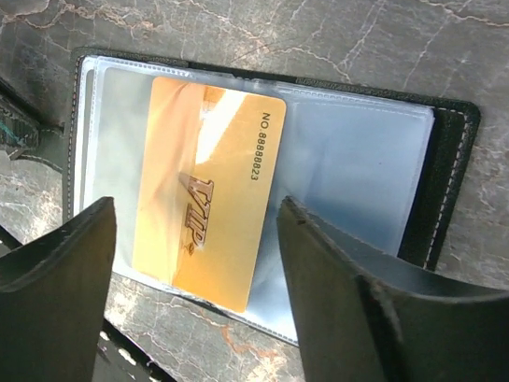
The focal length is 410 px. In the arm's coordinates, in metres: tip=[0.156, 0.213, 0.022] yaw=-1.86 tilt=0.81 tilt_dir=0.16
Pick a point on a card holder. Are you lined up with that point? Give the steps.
Card holder: pixel (446, 118)
Where the gripper would land if it went straight down: (206, 199)
Gap right in the image ≈ 0.080 m
Gap up in the image ≈ 0.033 m
Image right, in the arm's axes = (cos(yaw), sin(yaw)) = (cos(-1.86), sin(-1.86)) = (-0.285, -0.958)
Image up, in the arm's axes = (-sin(yaw), cos(yaw)) = (0.958, -0.285)
Move = gap right × image right + gap up × image up = 0.080 × (-0.285, -0.958) + 0.033 × (0.958, -0.285) = (0.009, -0.086) m
Target = tip + move = (0.156, 0.213) + (0.009, -0.086) = (0.165, 0.127) m
Length of the move = √(0.009² + (-0.086)²) = 0.086 m
Lined up (within 0.02 m)? 0.086 ≥ 0.02, so no
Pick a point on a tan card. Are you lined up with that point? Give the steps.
Tan card: pixel (216, 125)
Where the gripper would land if it went straight down: (206, 199)
Gap right in the image ≈ 0.004 m
Gap up in the image ≈ 0.028 m
Image right, in the arm's axes = (cos(yaw), sin(yaw)) = (cos(-1.86), sin(-1.86)) = (-0.285, -0.958)
Image up, in the arm's axes = (-sin(yaw), cos(yaw)) = (0.958, -0.285)
Move = gap right × image right + gap up × image up = 0.004 × (-0.285, -0.958) + 0.028 × (0.958, -0.285) = (0.026, -0.012) m
Target = tip + move = (0.156, 0.213) + (0.026, -0.012) = (0.182, 0.201) m
Length of the move = √(0.026² + (-0.012)²) = 0.029 m
Lined up (within 0.02 m)? 0.029 ≥ 0.02, so no
